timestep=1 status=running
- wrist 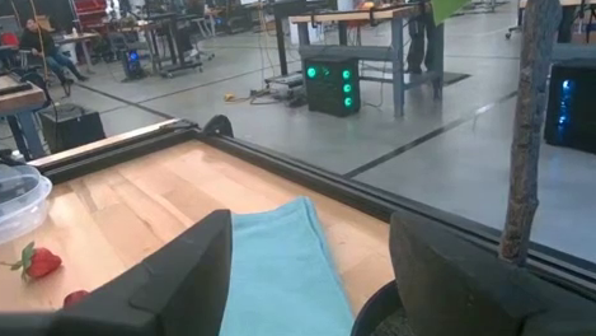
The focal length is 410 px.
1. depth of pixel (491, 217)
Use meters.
2.02 meters
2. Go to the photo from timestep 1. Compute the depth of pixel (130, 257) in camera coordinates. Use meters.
0.45 meters
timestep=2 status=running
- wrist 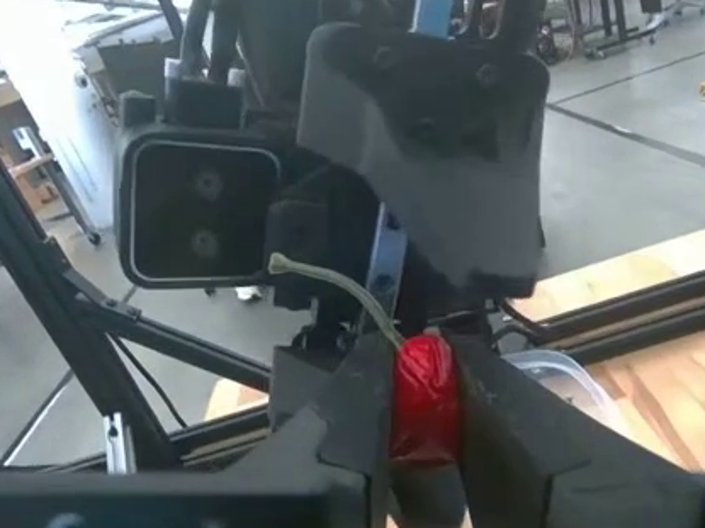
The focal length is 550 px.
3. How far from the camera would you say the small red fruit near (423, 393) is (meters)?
0.09 meters
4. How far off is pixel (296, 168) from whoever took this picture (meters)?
0.18 meters
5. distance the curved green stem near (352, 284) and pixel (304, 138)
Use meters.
0.05 meters
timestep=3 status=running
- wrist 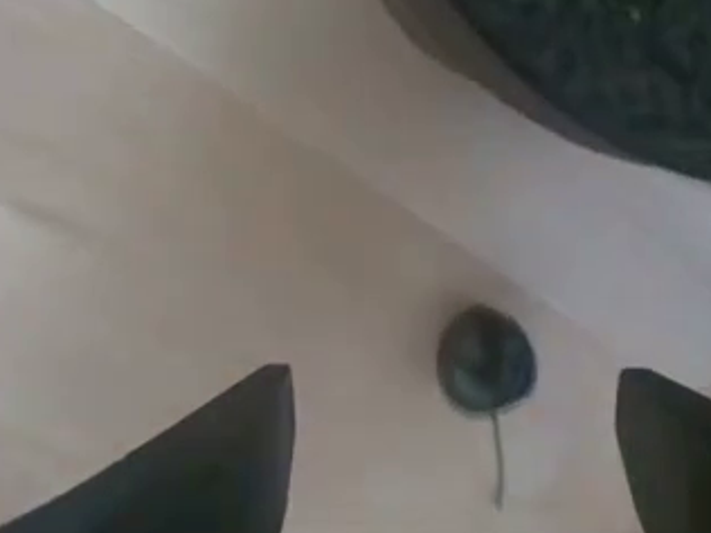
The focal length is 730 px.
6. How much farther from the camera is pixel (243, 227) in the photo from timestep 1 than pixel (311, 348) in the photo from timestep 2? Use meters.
0.29 meters
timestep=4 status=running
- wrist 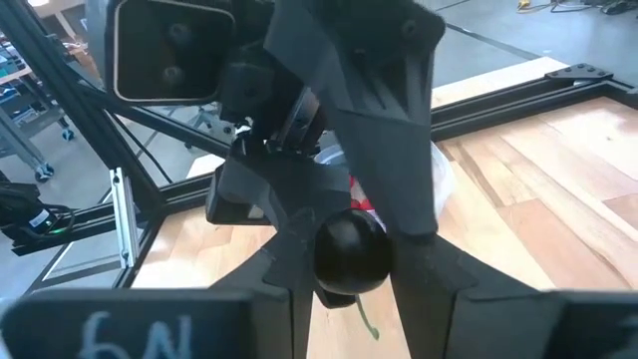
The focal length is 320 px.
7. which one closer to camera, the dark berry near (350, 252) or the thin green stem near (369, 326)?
The dark berry
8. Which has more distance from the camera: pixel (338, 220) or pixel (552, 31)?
Pixel (552, 31)
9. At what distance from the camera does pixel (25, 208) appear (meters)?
0.56 meters
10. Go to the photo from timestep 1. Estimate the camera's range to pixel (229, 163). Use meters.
0.69 meters
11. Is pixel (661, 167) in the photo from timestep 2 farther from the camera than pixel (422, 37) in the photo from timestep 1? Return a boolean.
False
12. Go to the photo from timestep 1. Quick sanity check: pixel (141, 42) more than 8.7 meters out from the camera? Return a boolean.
False
